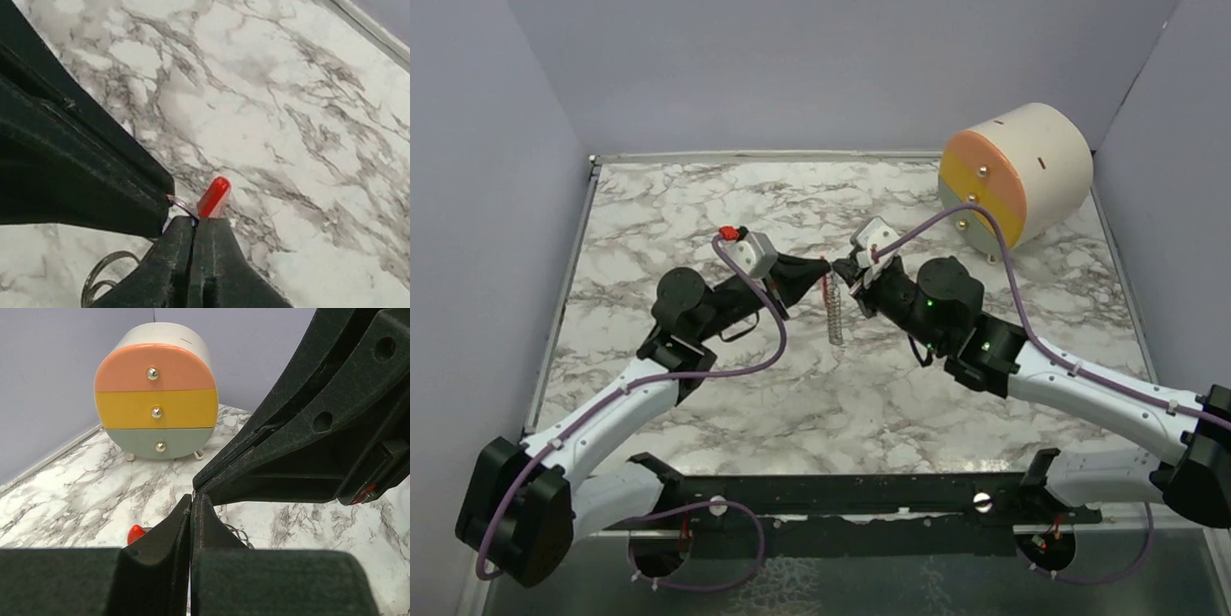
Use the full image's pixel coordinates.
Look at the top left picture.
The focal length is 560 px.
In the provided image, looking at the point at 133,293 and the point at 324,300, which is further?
the point at 324,300

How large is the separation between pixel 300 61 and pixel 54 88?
1.661 ft

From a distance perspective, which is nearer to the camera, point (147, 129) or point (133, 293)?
point (133, 293)

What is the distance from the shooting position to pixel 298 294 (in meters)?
0.448

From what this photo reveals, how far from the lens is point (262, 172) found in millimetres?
512

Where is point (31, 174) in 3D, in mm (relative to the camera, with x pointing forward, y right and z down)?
(137, -42, 5)

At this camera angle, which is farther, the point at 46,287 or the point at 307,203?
the point at 307,203

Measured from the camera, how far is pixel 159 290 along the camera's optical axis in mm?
93

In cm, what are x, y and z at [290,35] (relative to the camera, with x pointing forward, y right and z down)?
(62.9, 9.8, -13.5)

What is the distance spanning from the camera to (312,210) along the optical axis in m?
0.498

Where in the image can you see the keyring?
[106,274]

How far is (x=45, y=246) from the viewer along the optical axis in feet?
1.421

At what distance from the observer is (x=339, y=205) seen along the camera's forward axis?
0.507m

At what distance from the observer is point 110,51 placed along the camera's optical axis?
561 mm

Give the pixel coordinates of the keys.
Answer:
(181, 207)

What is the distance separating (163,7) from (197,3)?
0.040 m

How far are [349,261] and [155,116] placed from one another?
220mm

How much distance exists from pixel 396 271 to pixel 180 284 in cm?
42.2

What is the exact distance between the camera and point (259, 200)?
49.3cm
